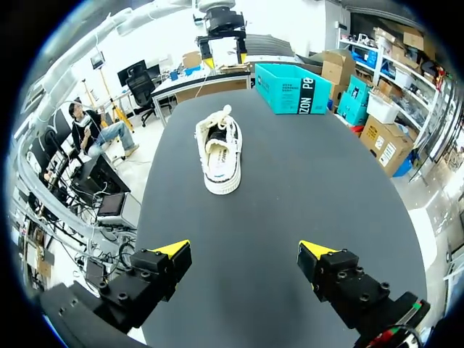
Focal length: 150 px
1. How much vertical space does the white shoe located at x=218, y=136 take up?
9.5 centimeters.
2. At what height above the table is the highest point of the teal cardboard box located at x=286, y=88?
14.8 centimeters.
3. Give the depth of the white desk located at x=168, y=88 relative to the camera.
107.8 centimeters.
